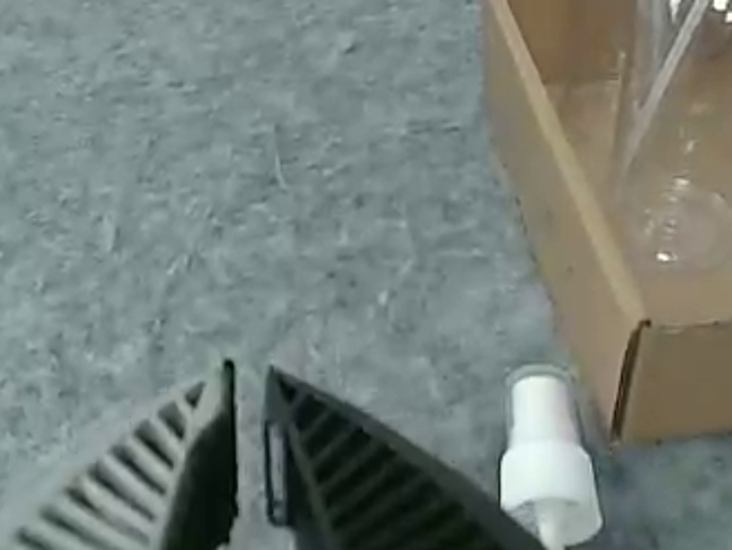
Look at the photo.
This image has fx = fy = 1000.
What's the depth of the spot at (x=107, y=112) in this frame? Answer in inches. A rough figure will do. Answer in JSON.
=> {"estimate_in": 16}
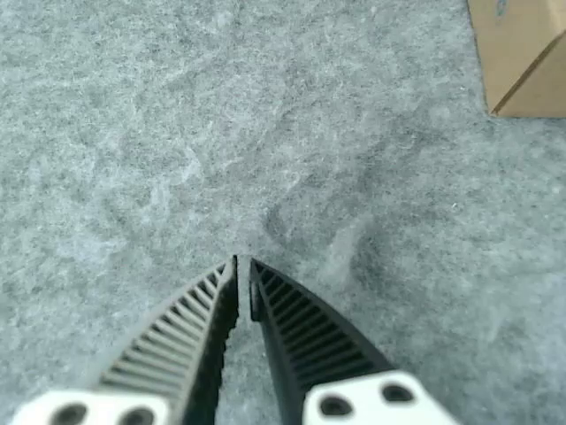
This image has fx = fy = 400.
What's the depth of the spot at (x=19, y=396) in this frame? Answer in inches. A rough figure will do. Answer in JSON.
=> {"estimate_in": 6}
